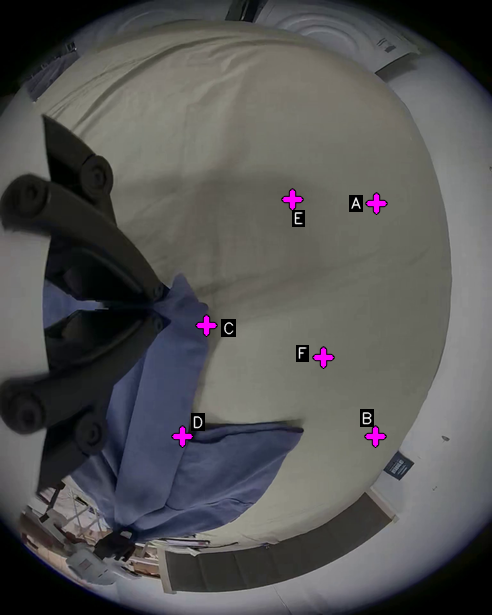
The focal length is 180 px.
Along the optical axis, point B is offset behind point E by 14 centimeters.
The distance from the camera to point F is 18 centimeters.
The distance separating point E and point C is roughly 13 centimeters.
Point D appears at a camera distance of 14 centimeters.
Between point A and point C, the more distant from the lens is point A.
